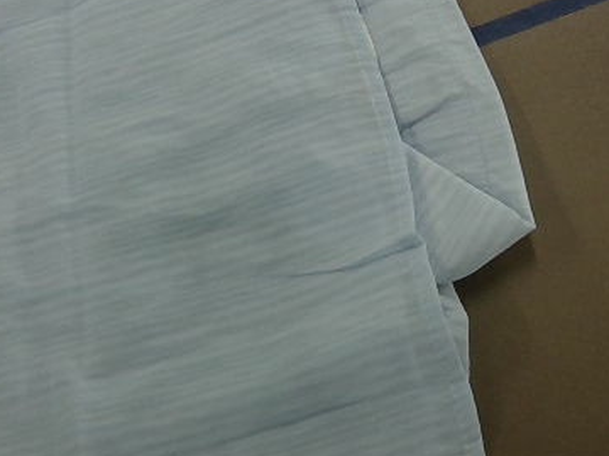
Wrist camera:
the depth at the surface at (288,61) in inches? 13.8 inches.
What's the distance to the surface at (119,31) from the camera position in inches? 15.2 inches.
Check whether the distance from the camera to the surface at (29,392) is below 7 inches. Write 1 for yes and 0 for no. 0
distance camera the surface at (230,59)
Answer in inches. 14.2 inches.
Estimate how far from the lens the surface at (266,154) is. Answer in inches. 13.4 inches.
